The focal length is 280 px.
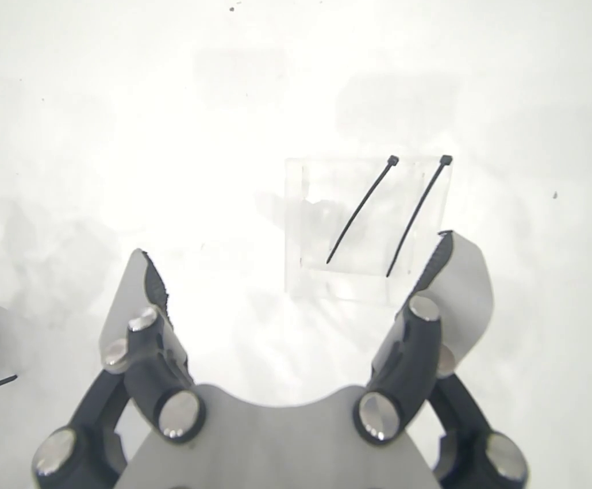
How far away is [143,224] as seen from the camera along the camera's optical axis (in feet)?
0.788

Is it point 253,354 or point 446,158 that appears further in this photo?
point 253,354

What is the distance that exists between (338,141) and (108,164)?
20.9cm

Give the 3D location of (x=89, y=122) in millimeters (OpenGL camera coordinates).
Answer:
(-185, 110, -223)

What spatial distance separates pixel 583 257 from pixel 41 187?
0.458 meters

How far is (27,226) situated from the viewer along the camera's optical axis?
0.278 meters

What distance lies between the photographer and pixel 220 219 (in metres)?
0.220

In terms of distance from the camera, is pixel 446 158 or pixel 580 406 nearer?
pixel 446 158

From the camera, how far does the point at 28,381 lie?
1.622 m

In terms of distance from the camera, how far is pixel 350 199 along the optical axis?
0.191 m

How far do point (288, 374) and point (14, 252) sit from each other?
0.350 m

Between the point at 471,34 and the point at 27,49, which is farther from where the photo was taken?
the point at 27,49

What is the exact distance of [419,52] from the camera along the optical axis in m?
0.156

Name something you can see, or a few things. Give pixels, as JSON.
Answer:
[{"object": "clear stand", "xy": [306, 225]}]

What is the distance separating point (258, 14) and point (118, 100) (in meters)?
0.136

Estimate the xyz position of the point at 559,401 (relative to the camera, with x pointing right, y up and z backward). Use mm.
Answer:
(193, -114, -196)

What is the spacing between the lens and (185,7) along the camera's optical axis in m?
0.177

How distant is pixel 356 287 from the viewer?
0.686ft
